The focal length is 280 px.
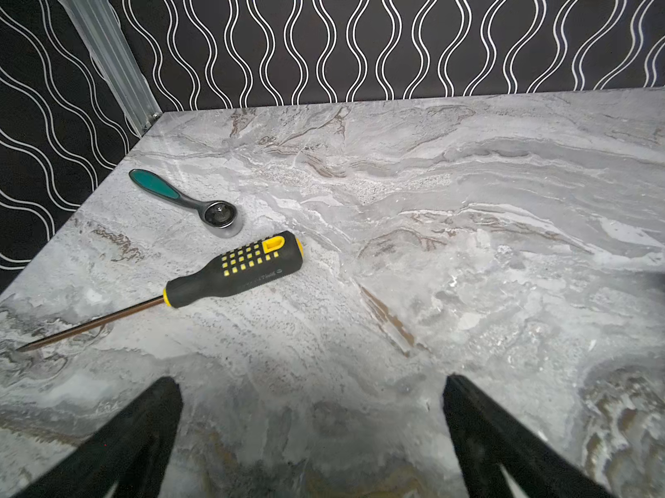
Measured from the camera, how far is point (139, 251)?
22.0cm

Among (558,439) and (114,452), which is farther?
(558,439)

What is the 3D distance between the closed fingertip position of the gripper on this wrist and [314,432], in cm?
6.0

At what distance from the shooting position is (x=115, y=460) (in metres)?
0.066

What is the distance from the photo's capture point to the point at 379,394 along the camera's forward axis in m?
0.153

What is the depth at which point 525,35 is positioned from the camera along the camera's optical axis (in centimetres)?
35.0

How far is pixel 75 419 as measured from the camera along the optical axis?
146 millimetres

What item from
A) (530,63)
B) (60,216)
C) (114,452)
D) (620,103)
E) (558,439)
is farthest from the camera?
(530,63)

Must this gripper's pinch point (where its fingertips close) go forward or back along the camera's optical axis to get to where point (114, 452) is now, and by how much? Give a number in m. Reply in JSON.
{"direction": "back", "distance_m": 0.032}

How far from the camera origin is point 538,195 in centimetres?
24.2

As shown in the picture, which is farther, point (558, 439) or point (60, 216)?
point (60, 216)

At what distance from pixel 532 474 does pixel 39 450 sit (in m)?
0.214

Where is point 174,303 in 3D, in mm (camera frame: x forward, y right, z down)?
(182, -107, 34)

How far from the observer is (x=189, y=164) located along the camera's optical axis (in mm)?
298

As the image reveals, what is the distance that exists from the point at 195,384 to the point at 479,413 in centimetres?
14.2

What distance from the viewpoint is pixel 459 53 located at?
1.191ft

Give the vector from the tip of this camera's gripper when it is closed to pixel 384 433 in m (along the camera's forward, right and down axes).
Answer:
(0.045, 0.032, 0.038)

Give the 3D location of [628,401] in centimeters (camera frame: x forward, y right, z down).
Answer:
(15.0, 14.3, 6.9)

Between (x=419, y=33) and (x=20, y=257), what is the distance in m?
0.489

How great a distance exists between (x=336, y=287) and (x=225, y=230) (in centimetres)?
10.8

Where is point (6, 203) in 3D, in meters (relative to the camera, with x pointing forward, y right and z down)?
(0.226, -0.292, -0.038)

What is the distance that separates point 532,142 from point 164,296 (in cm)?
35.6

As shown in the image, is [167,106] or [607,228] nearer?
[607,228]

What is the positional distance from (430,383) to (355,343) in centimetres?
4.3

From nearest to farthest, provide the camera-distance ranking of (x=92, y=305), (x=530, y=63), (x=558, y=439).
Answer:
(x=558, y=439) < (x=92, y=305) < (x=530, y=63)

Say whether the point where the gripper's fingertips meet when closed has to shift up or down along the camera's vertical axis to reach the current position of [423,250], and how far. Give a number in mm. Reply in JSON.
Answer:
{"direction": "up", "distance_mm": 46}

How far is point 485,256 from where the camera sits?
20.5 cm
